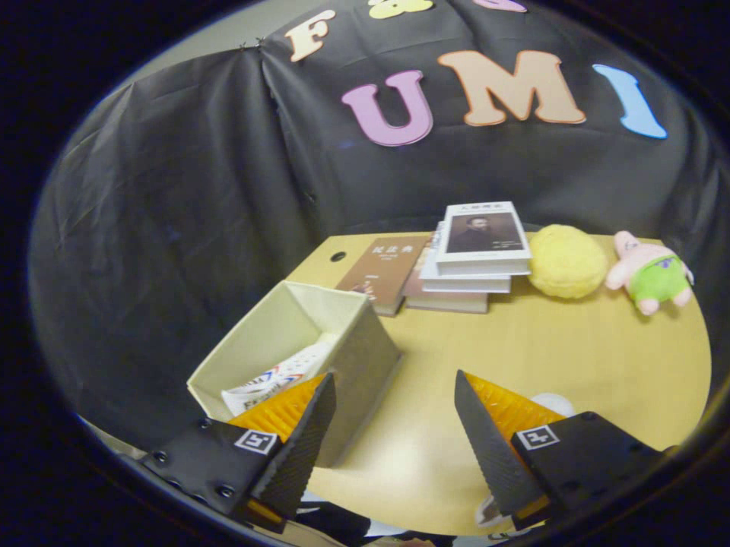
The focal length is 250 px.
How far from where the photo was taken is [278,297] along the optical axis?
0.421m

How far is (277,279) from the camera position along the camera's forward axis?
1046mm

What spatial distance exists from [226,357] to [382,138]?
859mm

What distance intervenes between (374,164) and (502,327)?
0.767 m

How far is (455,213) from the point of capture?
1.902 ft

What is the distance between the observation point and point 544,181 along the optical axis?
21.69 inches

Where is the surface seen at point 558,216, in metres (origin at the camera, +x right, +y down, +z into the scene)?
(0.593, -0.218, 0.588)

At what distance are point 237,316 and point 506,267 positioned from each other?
93.2 centimetres

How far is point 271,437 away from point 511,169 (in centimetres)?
82.3

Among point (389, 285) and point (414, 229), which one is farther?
point (414, 229)

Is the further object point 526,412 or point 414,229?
point 414,229

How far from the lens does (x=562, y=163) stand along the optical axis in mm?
474

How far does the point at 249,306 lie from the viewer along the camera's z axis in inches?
36.87

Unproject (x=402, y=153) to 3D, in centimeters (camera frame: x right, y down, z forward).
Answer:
(11.5, -47.7, 75.9)

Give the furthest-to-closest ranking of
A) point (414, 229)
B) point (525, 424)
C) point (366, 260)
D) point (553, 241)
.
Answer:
point (414, 229), point (366, 260), point (553, 241), point (525, 424)

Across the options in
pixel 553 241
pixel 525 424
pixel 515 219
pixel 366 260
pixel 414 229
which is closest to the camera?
pixel 525 424

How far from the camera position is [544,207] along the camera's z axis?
0.605 meters

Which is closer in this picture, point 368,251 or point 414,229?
point 368,251

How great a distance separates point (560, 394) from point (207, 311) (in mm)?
1028

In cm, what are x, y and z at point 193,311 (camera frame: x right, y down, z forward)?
(-62.8, 14.3, 73.8)

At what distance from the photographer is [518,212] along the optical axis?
669 millimetres

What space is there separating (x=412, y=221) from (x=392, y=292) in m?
0.514

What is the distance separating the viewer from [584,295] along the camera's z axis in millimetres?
341
